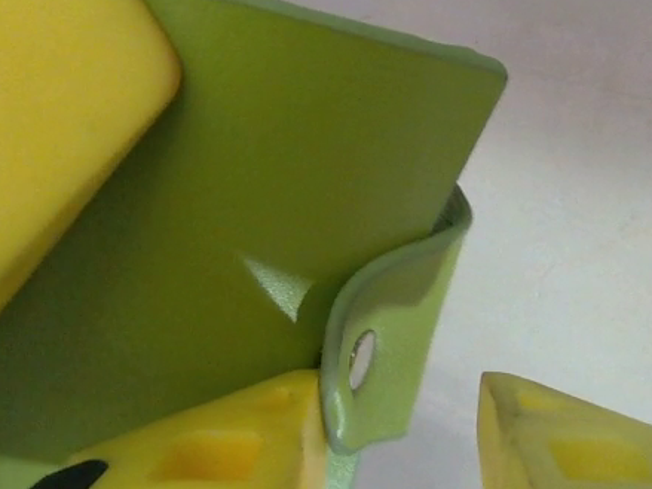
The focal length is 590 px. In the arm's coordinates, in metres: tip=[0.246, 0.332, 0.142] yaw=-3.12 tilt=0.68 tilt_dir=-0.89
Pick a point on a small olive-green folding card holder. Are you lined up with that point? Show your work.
Small olive-green folding card holder: pixel (285, 220)
Going straight down, the gripper lands at: (408, 400)
Offset right in the picture ≈ -0.006 m
Offset up in the picture ≈ 0.028 m
Picture right, in the arm's axes = (cos(yaw), sin(yaw)) = (cos(-3.12), sin(-3.12)) = (-1.000, -0.022)
Picture up, in the arm's axes = (-sin(yaw), cos(yaw)) = (0.022, -1.000)
Move = offset right · picture right + offset up · picture up = -0.006 · (-1.000, -0.022) + 0.028 · (0.022, -1.000) = (0.007, -0.028) m
Goal = tip + move = (0.246, 0.332) + (0.007, -0.028) = (0.253, 0.304) m
Length of the move = √(0.007² + (-0.028)²) = 0.029 m
Lined up (within 0.02 m)? 0.029 ≥ 0.02, so no
